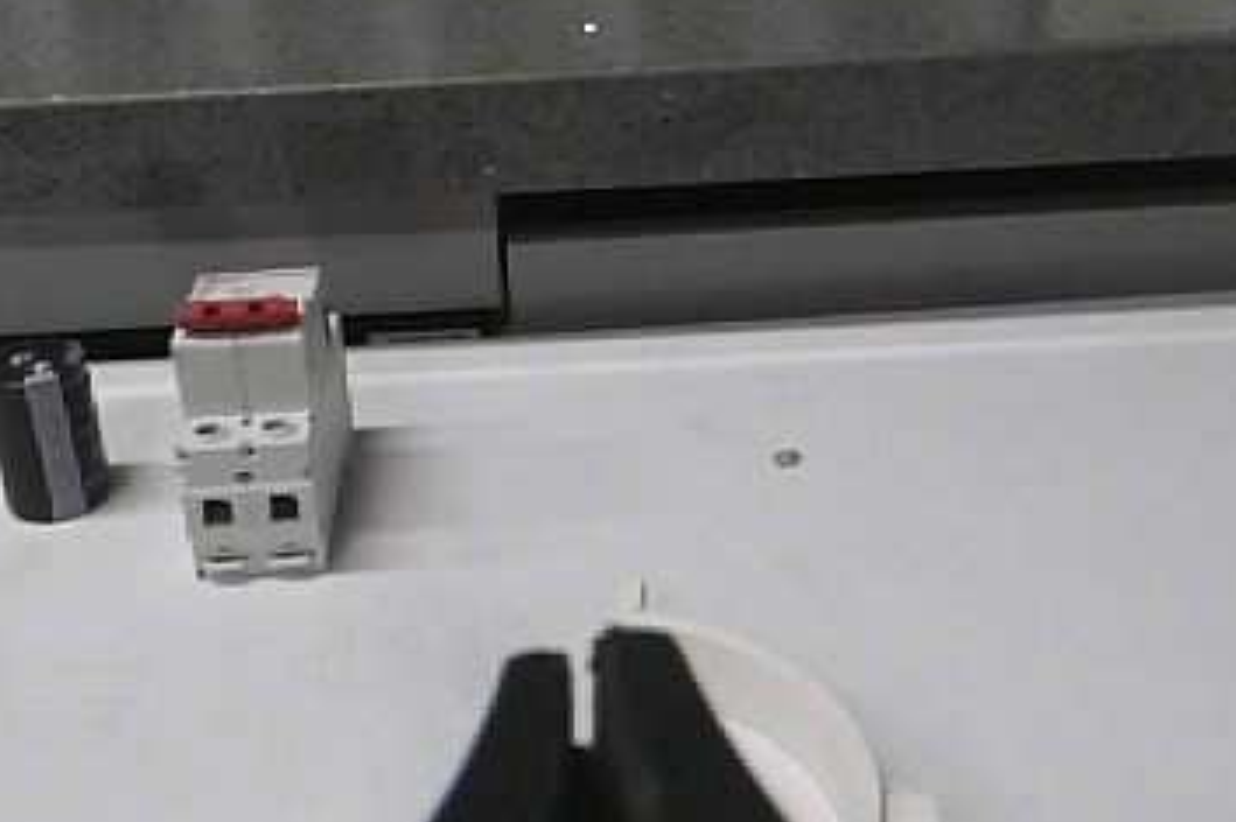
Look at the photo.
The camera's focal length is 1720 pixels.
If you extend the line from the dark cylinder at 36,390 through the breaker beyond the breaker, does it keep heading left or right horizontally?
A: right
B: left
=> A
Would the breaker mostly fit inside a crop of the image's left half?
A: no
B: yes
=> B
What sign is the dark cylinder at 36,390's horizontal offset from centre if leftward counts as positive, positive or negative?
A: negative
B: positive
=> B
